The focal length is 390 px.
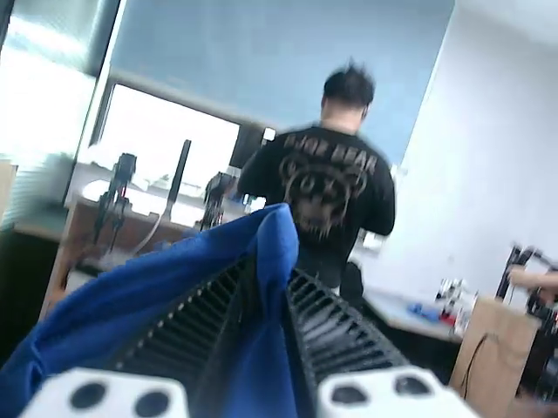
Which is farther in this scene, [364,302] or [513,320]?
[364,302]

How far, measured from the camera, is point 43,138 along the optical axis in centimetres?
181.0

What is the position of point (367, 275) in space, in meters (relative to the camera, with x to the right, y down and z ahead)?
(0.533, 0.443, 2.622)

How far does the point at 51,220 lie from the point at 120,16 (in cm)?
119.4

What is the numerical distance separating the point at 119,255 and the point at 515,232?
2.52 meters

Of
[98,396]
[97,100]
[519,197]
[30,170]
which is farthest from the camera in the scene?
[519,197]

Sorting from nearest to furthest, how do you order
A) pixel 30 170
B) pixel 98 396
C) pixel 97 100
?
pixel 98 396, pixel 30 170, pixel 97 100

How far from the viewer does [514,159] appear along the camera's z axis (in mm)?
2672

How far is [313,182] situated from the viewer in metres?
1.30

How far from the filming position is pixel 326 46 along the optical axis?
2370mm

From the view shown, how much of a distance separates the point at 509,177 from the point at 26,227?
9.315ft

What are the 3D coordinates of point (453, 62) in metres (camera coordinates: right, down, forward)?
(1.070, -0.948, 2.542)

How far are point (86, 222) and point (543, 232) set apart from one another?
9.299ft

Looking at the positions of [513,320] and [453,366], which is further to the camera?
[453,366]

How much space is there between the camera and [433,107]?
255.8cm

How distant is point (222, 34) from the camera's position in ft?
7.49

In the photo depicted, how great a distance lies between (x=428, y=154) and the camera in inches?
101.87

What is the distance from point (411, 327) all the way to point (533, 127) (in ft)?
5.41

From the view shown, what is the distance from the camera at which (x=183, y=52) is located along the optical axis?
89.38 inches

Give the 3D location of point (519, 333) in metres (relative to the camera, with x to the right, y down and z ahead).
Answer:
(1.033, 0.553, 1.759)

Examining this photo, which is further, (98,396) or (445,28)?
(445,28)

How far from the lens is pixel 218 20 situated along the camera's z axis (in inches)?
89.46

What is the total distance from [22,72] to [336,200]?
1.31m
